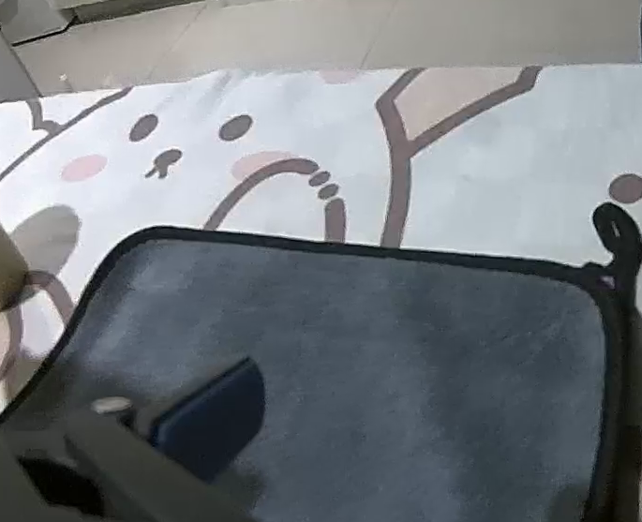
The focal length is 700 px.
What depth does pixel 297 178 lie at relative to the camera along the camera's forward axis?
40.9cm

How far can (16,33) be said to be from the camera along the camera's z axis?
2875 mm

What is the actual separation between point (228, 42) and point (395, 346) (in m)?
2.02

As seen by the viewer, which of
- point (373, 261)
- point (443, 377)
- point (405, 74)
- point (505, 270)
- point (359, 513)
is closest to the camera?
point (359, 513)

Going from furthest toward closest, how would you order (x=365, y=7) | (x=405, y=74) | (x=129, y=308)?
(x=365, y=7) → (x=405, y=74) → (x=129, y=308)

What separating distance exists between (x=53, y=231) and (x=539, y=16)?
154.6cm

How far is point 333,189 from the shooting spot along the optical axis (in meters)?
0.39

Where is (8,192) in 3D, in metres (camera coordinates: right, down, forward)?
(-0.261, -0.050, 0.533)

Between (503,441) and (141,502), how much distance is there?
203 millimetres

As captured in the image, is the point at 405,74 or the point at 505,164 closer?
the point at 505,164

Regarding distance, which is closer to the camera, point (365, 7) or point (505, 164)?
point (505, 164)

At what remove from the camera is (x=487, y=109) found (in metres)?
0.39

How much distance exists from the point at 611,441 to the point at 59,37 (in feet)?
9.93

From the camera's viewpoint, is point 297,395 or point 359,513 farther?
point 297,395

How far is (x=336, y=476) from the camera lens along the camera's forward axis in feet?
0.88

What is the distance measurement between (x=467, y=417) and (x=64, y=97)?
47.6cm

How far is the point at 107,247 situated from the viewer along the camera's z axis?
1.425 ft

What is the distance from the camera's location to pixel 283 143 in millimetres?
434

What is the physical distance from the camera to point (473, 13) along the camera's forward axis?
5.849 feet

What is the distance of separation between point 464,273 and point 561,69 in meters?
0.16

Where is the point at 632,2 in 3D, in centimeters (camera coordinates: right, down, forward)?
(78.2, -67.1, 157.8)

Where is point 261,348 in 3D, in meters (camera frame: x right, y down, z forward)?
(-0.029, 0.041, 0.327)

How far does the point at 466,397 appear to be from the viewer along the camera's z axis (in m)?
0.27
